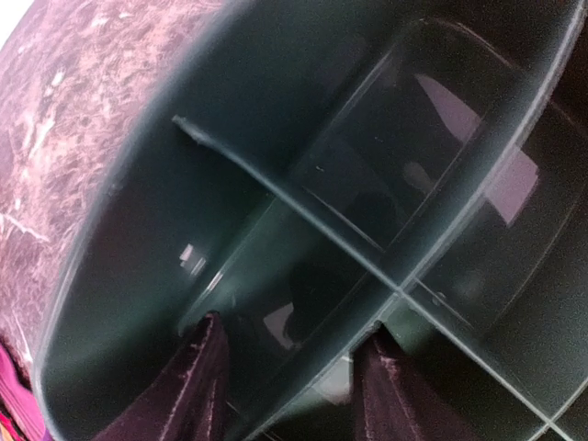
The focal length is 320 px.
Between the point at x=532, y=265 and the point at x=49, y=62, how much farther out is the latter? 81mm
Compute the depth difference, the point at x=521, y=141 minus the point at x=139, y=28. -53mm
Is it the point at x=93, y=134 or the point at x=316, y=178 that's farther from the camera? The point at x=93, y=134
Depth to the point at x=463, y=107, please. 116mm
